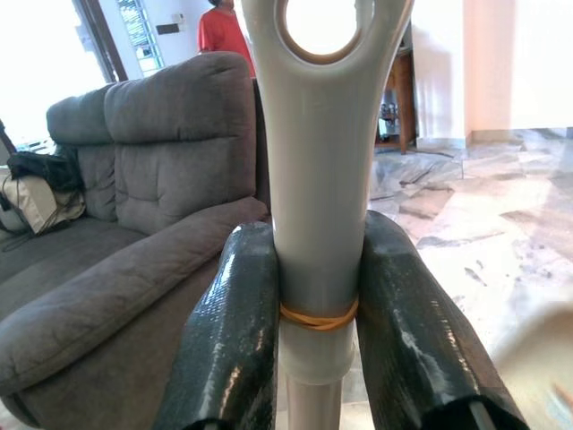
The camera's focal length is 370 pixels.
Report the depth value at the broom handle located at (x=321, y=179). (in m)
The broom handle located at (x=321, y=179) sits about 0.067 m away.
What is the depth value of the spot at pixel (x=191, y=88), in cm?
The depth is 91.8 cm.
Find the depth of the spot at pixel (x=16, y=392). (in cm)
61.9 cm or so.
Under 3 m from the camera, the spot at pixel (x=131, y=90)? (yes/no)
Yes.
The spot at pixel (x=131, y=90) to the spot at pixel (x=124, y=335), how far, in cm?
I'd say 73.9 cm.
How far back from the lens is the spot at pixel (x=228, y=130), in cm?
Its depth is about 91.9 cm.
